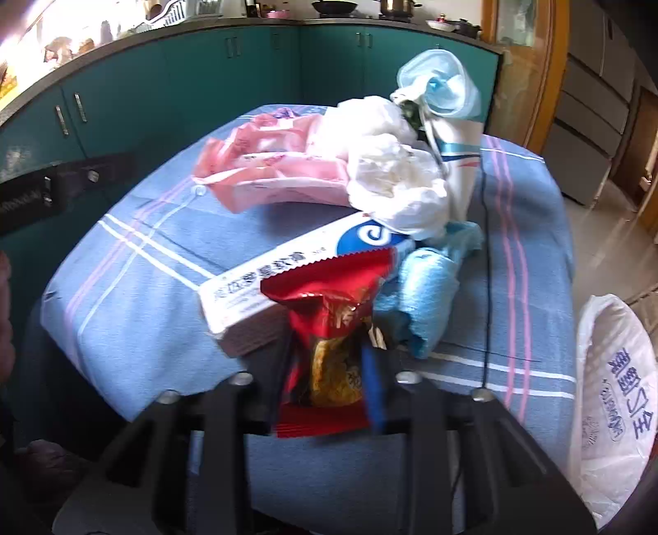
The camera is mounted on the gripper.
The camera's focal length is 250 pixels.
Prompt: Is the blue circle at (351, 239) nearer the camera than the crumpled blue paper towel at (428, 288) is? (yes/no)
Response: no

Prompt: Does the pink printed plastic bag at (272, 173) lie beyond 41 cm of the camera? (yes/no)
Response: no

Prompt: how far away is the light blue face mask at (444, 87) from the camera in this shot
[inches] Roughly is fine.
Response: 5 in

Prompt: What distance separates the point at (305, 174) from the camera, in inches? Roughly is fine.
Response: 7 in

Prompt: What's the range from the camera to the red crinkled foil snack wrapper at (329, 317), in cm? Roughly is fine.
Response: 10 cm

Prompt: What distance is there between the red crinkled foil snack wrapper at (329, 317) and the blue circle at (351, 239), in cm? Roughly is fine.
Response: 7 cm

